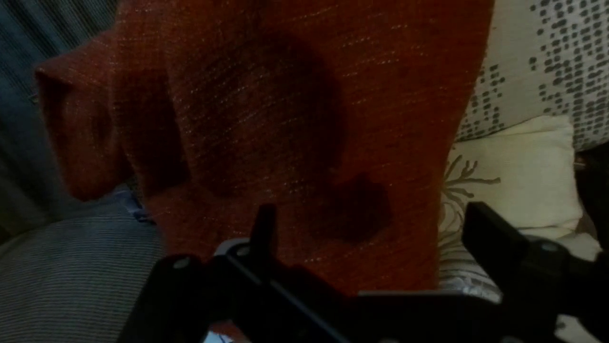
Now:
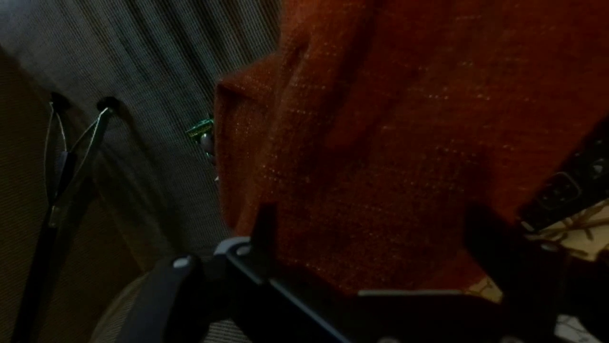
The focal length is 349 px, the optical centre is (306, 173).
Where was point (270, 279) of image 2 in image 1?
on the gripper
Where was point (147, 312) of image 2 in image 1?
on the gripper
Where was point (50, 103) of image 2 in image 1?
out of view
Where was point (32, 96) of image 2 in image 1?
out of view
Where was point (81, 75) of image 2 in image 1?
out of view
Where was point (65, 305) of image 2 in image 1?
out of view
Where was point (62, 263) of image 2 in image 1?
out of view
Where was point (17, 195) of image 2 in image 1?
out of view
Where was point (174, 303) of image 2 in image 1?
on the gripper
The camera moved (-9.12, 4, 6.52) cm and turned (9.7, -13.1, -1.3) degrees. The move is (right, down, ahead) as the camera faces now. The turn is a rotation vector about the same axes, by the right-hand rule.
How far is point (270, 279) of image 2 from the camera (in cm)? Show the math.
Match in image 1: it moves with the camera, so can't triangulate
Depth by eye: about 9.3 cm
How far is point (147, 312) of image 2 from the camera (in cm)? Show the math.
Match in image 1: it moves with the camera, so can't triangulate
Depth by eye: about 8.8 cm
